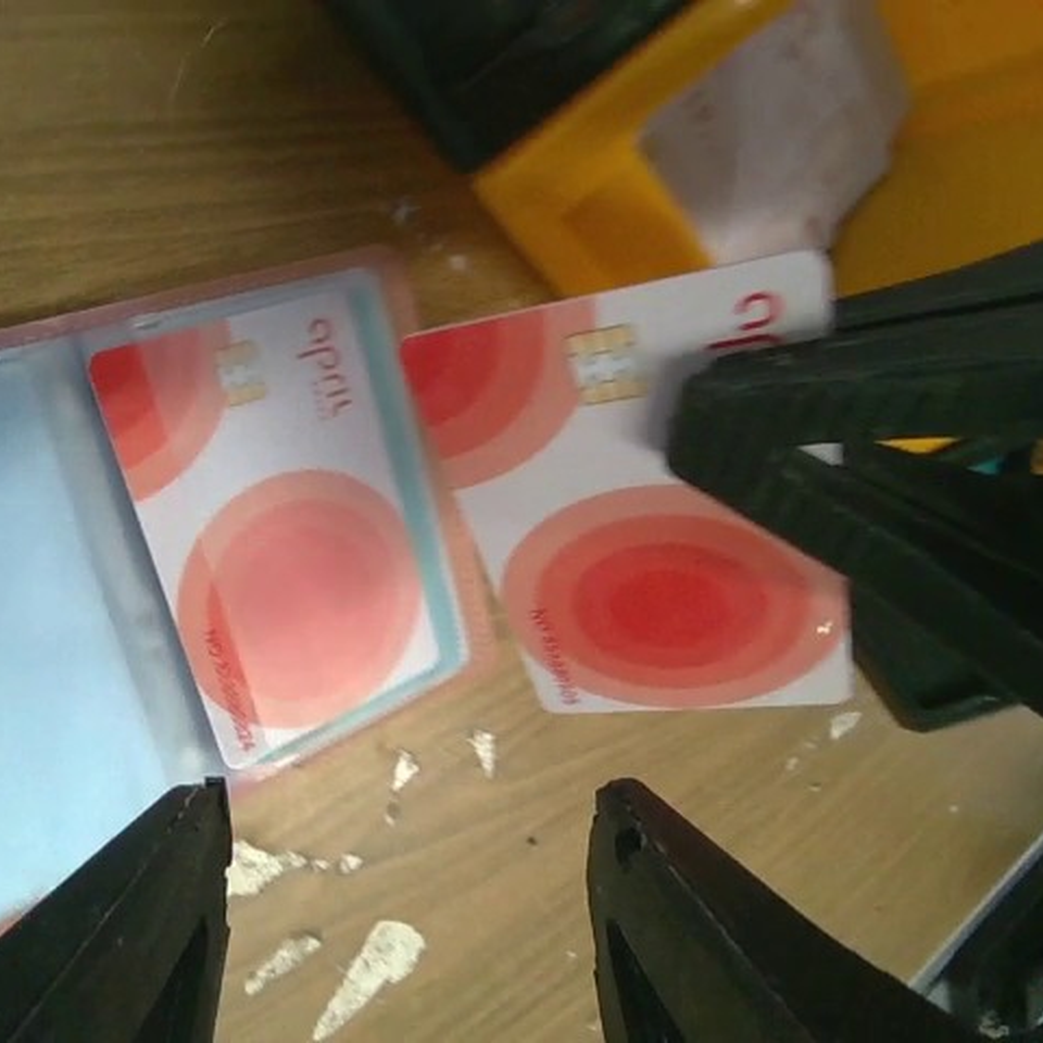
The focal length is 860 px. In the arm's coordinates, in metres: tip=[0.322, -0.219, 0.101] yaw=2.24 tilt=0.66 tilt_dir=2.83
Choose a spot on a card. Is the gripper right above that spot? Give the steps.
Card: at (648, 598)
Where the gripper would land: (176, 676)
Offset right in the image ≈ 0.055 m
Offset up in the image ≈ 0.019 m
Image right, in the arm's axes = (cos(yaw), sin(yaw)) = (cos(2.24), sin(2.24)) = (-0.620, 0.784)
Image up, in the arm's axes = (-sin(yaw), cos(yaw)) = (-0.784, -0.620)
Move = offset right × image right + offset up × image up = 0.055 × (-0.620, 0.784) + 0.019 × (-0.784, -0.620) = (-0.049, 0.031) m
Target = tip + move = (0.322, -0.219) + (-0.049, 0.031) = (0.273, -0.188) m
Distance to move = √((-0.049)² + 0.031²) = 0.058 m
Lined up (within 0.02 m)? 0.058 ≥ 0.02, so no
